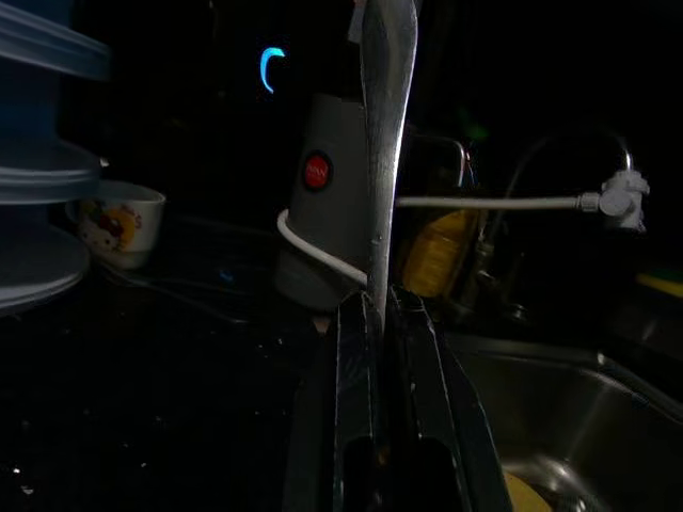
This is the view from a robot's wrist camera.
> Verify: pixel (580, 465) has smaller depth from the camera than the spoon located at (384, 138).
no
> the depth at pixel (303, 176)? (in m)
0.486 m
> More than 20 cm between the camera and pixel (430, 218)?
yes
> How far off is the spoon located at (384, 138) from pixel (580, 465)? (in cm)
72.6 cm
